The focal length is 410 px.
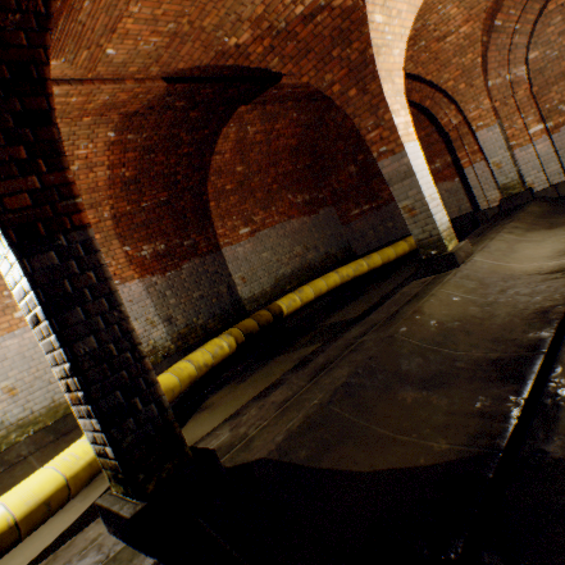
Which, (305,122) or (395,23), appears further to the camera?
(305,122)

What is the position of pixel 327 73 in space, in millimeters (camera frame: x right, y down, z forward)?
(633, -2969, 5735)

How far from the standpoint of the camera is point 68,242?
249cm

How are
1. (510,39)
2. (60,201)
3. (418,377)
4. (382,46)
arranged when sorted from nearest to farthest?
(60,201) < (418,377) < (382,46) < (510,39)

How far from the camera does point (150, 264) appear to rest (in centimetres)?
820

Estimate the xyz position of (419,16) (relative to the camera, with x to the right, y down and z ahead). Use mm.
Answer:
(2630, -5130, 7755)

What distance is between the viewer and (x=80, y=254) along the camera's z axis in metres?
2.53

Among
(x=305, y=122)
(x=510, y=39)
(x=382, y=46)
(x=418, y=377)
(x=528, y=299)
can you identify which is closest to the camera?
(x=418, y=377)

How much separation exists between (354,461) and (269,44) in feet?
17.5

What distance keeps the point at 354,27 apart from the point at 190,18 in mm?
2080

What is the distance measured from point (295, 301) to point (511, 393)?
633 centimetres

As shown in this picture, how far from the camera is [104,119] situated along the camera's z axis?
6509mm

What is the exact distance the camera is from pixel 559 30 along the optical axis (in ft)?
26.6

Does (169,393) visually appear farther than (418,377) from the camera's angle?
Yes

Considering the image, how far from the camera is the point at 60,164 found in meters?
2.54

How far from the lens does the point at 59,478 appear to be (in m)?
3.93

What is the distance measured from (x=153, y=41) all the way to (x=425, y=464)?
561 centimetres

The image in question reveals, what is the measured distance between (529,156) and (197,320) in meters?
7.94

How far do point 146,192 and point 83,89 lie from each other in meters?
2.87

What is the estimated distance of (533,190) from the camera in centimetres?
901

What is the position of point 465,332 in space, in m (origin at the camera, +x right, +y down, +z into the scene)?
(1.81, 0.49, 4.10)

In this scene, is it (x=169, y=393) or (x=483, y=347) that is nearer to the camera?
(x=483, y=347)

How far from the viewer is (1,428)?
610 centimetres
